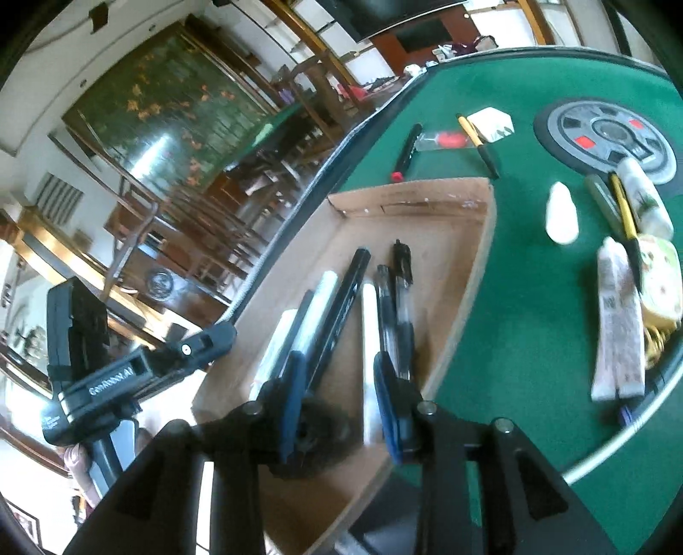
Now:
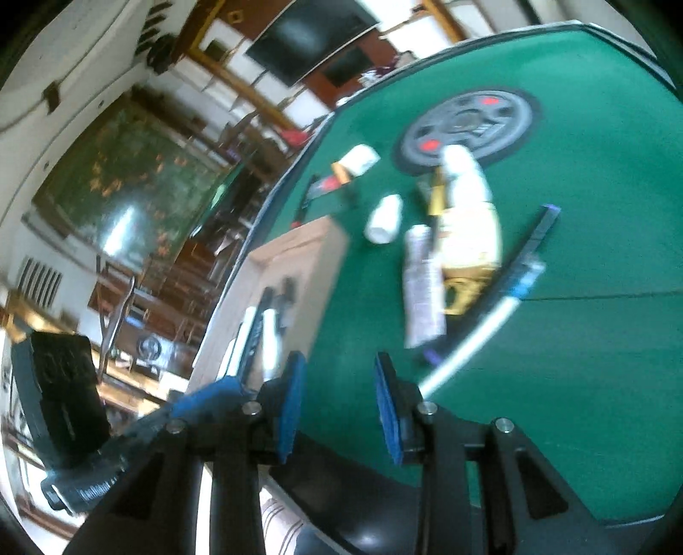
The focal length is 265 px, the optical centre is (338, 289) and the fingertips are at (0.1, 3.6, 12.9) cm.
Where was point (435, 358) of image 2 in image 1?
[627, 420]
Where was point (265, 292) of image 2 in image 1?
[358, 255]
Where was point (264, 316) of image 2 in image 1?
[357, 290]
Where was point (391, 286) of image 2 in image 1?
[568, 304]
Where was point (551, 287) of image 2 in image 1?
out of view
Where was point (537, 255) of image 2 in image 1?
out of view
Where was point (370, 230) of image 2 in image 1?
[548, 220]
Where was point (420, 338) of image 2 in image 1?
[617, 391]
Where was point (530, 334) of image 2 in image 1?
out of view
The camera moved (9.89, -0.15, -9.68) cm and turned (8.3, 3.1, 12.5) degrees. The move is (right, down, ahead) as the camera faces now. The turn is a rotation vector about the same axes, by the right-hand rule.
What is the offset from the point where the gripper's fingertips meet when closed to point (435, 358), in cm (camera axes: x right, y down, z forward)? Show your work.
Same point in image 1: (627, 420)
Lens distortion: too large to triangulate
Depth by eye ≈ 16.1 cm
Right of the camera ≈ 6.4 cm
Down from the camera ≈ 4.5 cm
Offset = (right, down, depth) - fingertips = (6.4, 4.5, 16.1) - (0.1, 3.6, 12.9) = (6.3, 0.9, 3.2) cm
Between the fingers? no
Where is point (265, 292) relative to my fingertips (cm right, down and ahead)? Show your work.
Same point in image 1: (358, 255)
Lens distortion: small
With the camera's turn undone = (358, 255) rotated by (-8.3, -3.1, -12.5) degrees = (340, 291)
Disparity in x = 340 - 265 = 75 px
Pixels from centre = 340 - 338 = 2 px
Depth = (focal length × move right - pixels from centre × move ahead) / disparity = (265 × 9.89 - 2 × (-9.68)) / 75 = (2620.85 - (-19.36)) / 75 = 2640.21 / 75 = 35.2 cm
Right of the camera ≈ -9.9 cm
Down from the camera ≈ 0.4 cm
Offset = (right, down, depth) - fingertips = (-9.9, 0.4, 35.2) - (0.1, 3.6, 12.9) = (-10.0, -3.2, 22.3) cm
Between the fingers? no
